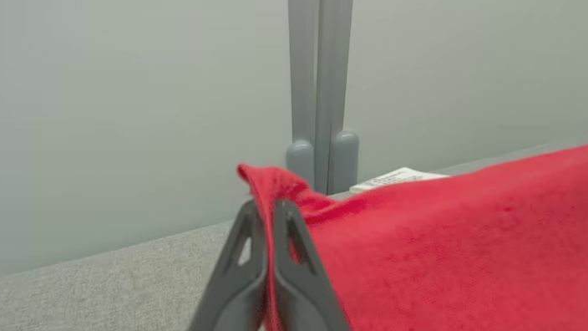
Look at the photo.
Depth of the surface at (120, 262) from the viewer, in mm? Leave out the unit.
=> 236
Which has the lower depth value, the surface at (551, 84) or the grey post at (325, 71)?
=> grey post at (325, 71)
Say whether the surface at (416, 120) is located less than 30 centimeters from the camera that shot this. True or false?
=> False
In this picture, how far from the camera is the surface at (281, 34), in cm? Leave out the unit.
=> 48.1
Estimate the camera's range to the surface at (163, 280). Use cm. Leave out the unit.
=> 22.0
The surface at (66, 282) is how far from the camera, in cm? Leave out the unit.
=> 22.3
